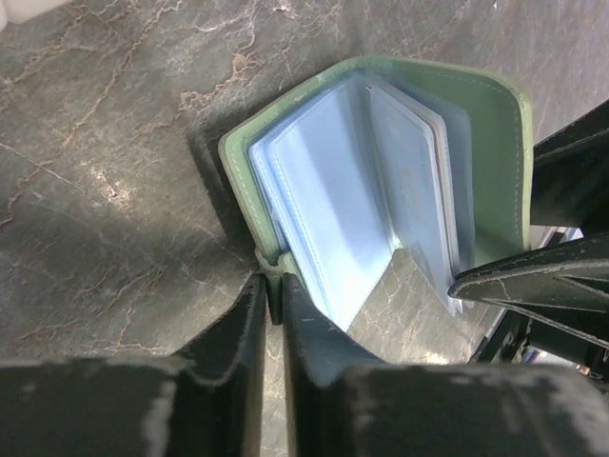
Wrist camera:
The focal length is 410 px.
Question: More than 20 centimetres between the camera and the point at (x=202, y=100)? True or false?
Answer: false

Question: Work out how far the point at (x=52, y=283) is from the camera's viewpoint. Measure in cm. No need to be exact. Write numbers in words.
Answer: eleven centimetres

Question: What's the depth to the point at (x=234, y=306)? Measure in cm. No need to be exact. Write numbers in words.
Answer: eleven centimetres

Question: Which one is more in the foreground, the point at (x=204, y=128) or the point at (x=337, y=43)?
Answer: the point at (x=204, y=128)

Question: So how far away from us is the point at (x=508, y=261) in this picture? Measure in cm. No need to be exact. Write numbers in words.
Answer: fifteen centimetres

